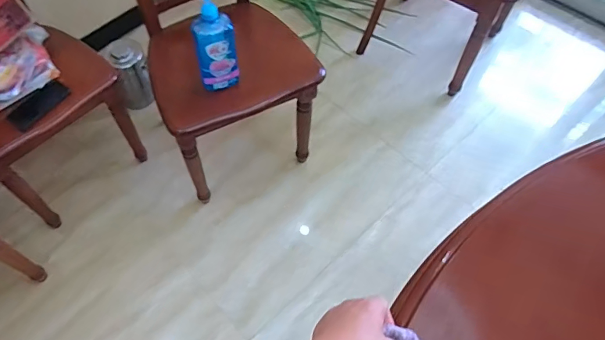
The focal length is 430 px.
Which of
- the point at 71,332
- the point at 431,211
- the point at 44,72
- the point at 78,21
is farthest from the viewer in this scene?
the point at 78,21

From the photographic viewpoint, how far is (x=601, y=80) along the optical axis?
2.062 meters

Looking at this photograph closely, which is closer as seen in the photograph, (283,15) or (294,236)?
(294,236)

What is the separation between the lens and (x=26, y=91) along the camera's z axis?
104.5 centimetres

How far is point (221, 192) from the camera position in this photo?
143.1 centimetres

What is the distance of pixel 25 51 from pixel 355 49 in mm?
1213

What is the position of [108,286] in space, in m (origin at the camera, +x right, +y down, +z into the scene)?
(-0.597, 0.361, 1.254)

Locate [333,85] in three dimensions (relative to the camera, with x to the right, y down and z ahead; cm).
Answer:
(11.3, -32.6, 172.1)

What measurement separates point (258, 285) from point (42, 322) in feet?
2.162

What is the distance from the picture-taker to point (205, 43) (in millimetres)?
988

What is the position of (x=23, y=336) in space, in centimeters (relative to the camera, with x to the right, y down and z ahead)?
(-81.9, 49.1, 115.4)

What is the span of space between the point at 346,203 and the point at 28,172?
3.640 ft

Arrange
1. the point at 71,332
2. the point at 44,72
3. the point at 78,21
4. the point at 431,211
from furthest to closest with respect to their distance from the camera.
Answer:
1. the point at 78,21
2. the point at 431,211
3. the point at 71,332
4. the point at 44,72

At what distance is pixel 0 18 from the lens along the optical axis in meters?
0.965

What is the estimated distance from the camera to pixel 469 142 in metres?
1.614

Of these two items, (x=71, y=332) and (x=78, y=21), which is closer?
(x=71, y=332)

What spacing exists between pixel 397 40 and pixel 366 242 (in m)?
0.899

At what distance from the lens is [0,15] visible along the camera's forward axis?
0.959 m

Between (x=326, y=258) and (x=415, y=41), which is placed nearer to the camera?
(x=326, y=258)

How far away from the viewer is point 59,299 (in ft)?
4.011

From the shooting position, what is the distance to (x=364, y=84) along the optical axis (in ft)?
5.709

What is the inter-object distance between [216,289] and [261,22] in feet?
2.600

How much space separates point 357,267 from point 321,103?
652 millimetres
